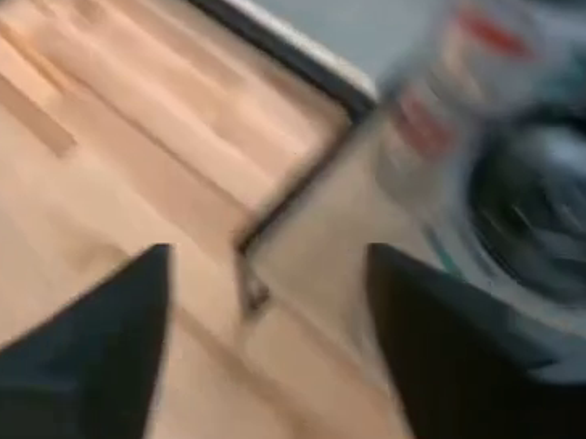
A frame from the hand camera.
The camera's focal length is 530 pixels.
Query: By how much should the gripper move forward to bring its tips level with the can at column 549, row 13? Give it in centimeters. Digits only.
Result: 6.2
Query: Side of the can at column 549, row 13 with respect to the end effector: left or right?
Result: right
